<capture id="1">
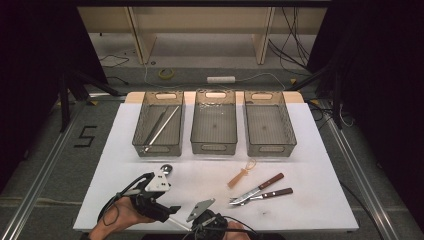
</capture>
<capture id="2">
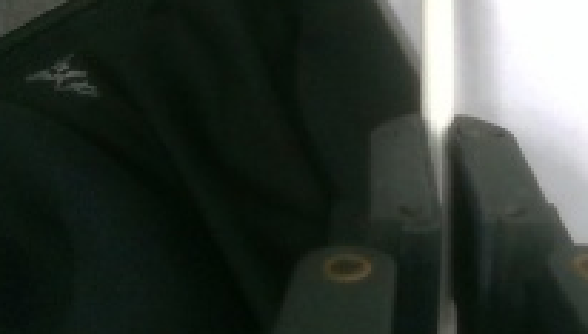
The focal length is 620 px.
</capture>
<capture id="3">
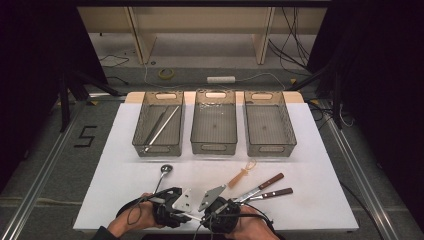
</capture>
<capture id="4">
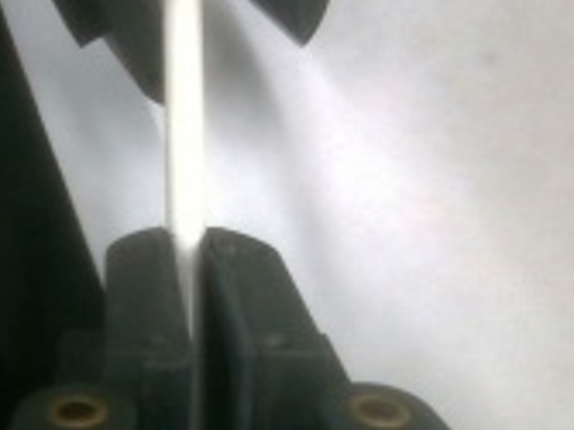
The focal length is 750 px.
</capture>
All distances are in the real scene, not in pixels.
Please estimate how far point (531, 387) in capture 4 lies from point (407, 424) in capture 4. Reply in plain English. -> The segment joining point (531, 387) in capture 4 and point (407, 424) in capture 4 has a length of 8.6 centimeters.
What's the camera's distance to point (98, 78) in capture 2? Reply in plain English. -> The camera sees point (98, 78) in capture 2 at a depth of 22.5 centimeters.
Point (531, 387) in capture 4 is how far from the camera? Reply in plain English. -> From where the picture was taken, point (531, 387) in capture 4 is about 14.5 centimeters away.
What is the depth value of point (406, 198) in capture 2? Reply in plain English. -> The depth at point (406, 198) in capture 2 is 7.7 centimeters.
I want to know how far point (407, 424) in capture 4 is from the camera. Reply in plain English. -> Point (407, 424) in capture 4 is at a depth of 6.6 centimeters.
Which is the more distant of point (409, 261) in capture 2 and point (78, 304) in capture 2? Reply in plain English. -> When point (409, 261) in capture 2 and point (78, 304) in capture 2 are compared by camera distance, the farther is point (78, 304) in capture 2.
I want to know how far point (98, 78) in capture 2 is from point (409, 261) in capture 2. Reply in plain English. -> Measured point to point, point (98, 78) in capture 2 and point (409, 261) in capture 2 are 17.8 centimeters apart.
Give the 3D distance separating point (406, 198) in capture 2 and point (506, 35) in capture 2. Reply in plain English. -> A string stretched from point (406, 198) in capture 2 to point (506, 35) in capture 2 would measure 5.1 centimeters.
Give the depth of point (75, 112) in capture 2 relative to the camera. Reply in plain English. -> The camera's distance to point (75, 112) in capture 2 comes out to 21.5 centimeters.
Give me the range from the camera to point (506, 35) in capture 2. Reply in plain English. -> The depth of point (506, 35) in capture 2 is 11.1 centimeters.
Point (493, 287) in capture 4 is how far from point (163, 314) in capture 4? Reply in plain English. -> The distance separating point (163, 314) in capture 4 and point (493, 287) in capture 4 is roughly 8.7 centimeters.
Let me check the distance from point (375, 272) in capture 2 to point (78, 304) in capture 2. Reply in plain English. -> As the crow flies, point (375, 272) in capture 2 to point (78, 304) in capture 2 is 11.1 centimeters.
